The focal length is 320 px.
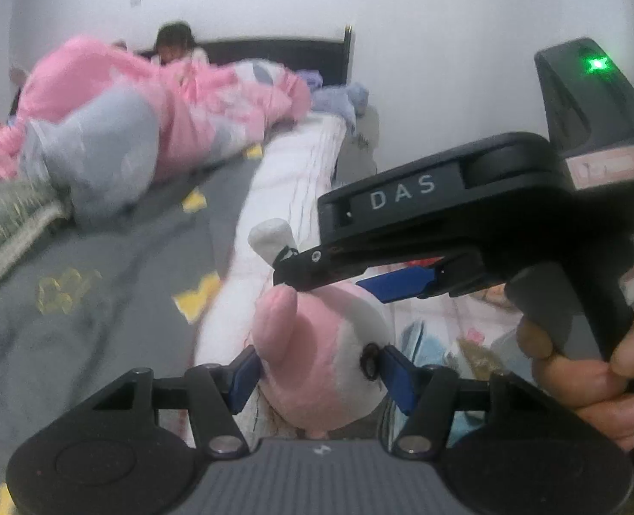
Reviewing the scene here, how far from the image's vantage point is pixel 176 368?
0.562 ft

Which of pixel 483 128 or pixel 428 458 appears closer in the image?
pixel 428 458

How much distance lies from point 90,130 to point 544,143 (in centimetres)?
46.0

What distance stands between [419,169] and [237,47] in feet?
6.316

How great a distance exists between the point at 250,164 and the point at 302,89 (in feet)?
1.784

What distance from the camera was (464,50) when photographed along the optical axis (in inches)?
54.81

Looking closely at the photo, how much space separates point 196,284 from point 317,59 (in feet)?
5.566

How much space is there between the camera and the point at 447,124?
1.660m

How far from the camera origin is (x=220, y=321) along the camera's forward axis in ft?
0.683

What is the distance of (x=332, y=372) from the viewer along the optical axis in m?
0.138

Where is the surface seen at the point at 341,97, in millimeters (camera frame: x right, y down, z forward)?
(111, -757, 1381)

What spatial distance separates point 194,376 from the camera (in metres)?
0.091

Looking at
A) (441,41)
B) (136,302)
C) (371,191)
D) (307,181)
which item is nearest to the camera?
(371,191)

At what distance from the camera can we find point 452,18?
4.259 ft

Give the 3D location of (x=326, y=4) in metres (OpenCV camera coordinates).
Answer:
(0.050, -1.437, 1.385)

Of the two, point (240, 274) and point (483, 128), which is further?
point (483, 128)

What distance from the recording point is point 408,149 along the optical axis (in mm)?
1790

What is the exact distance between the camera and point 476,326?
1.048ft

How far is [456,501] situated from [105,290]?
30.4 cm

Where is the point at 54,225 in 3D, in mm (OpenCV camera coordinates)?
(-372, -52, 338)

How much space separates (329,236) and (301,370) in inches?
2.69

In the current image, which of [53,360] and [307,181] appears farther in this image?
[307,181]

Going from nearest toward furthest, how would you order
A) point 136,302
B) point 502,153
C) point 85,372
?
point 502,153 < point 85,372 < point 136,302
